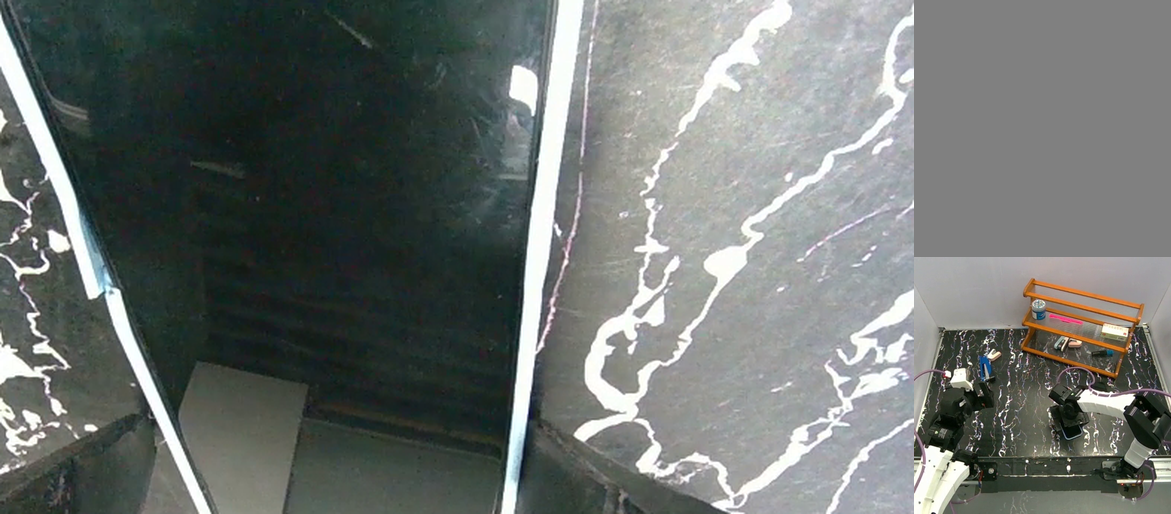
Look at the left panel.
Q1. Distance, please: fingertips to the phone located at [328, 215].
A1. approx. 0.056 m

